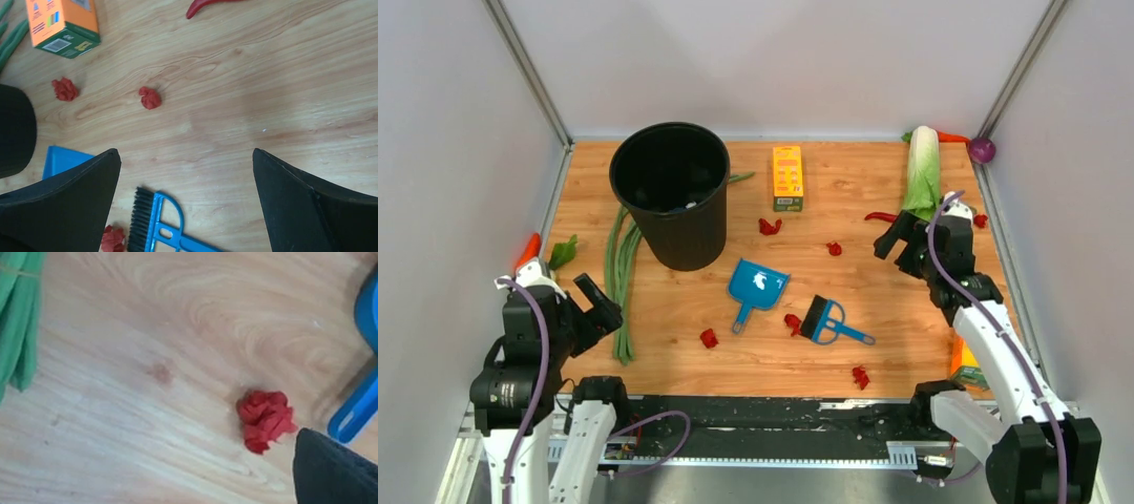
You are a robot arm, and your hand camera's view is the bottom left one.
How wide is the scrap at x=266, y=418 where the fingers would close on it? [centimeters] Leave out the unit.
3.4

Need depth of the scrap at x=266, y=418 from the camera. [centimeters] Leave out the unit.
38.3

